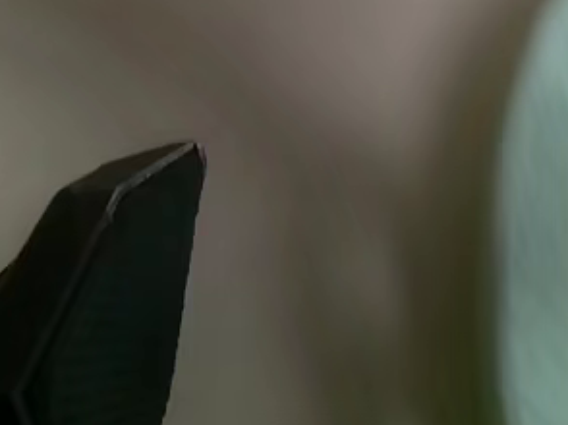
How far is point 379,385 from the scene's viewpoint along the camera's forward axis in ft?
0.378

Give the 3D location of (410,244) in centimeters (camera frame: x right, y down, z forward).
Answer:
(2.0, 0.5, 12.2)

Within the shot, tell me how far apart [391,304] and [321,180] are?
22 mm

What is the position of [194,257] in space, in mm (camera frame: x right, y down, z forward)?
(-12, 6, 109)

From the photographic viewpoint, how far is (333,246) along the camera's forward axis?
0.388 ft

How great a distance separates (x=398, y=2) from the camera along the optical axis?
132 millimetres

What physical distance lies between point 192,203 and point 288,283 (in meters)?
0.024

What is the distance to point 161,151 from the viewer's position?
0.308ft

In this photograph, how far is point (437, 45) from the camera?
131mm

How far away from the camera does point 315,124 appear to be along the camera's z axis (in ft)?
0.399

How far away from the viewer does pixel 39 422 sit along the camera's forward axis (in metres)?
0.065

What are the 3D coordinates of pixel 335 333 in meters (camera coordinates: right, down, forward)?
(0.008, 0.017, 0.115)

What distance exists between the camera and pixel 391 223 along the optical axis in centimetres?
12.2

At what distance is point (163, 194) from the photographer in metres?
0.087

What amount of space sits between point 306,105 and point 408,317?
3.7cm
